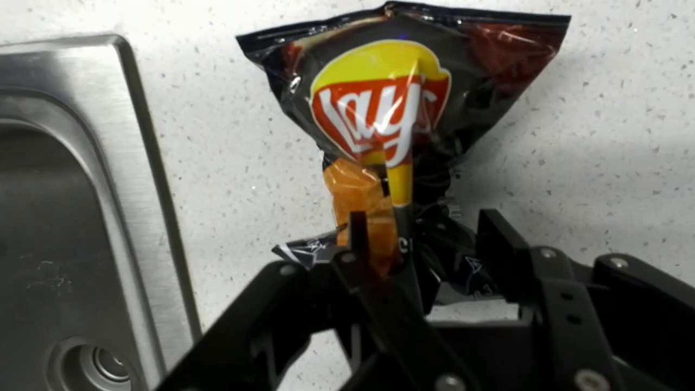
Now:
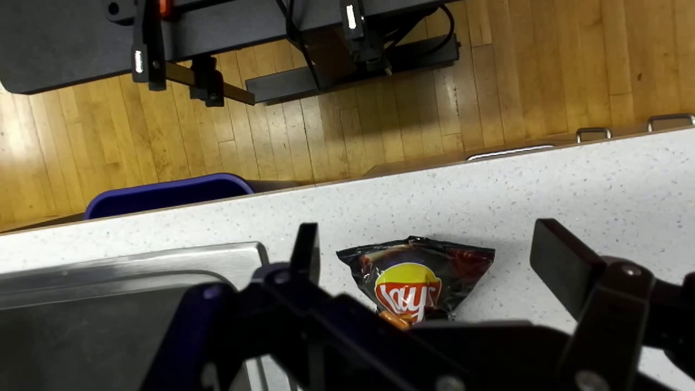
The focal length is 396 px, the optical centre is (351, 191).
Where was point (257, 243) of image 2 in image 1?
[117, 38]
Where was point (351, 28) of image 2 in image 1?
out of view
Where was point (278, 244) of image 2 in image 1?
[155, 42]
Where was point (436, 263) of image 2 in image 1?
[443, 43]
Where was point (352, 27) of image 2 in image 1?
out of view
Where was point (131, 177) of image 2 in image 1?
hidden
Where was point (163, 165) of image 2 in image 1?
hidden
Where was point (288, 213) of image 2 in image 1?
out of view
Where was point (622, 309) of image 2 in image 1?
on the gripper
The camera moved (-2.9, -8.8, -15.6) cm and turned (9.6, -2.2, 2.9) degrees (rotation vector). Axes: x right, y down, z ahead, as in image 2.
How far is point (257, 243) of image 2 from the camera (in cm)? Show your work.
In image 1: (117, 38)
Lens distortion: small
Without the rotation = (117, 38) rotated by (-9.6, 2.2, -2.9) degrees = (142, 123)
Parallax in y = 123 - 243 = -120 px
Pixels from centre = 123 - 191 = -68 px
Depth = (focal length · move down - pixels from centre · move ahead) / parallax = (396 · (-8.8) - (-68) · (-15.6)) / (-120) = (-3484.8 - 1060.8) / (-120) = -4545.6 / (-120) = 37.9 cm
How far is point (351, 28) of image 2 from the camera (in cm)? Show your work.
In image 1: out of view, so can't triangulate
Estimated depth ≈ 32.6 cm
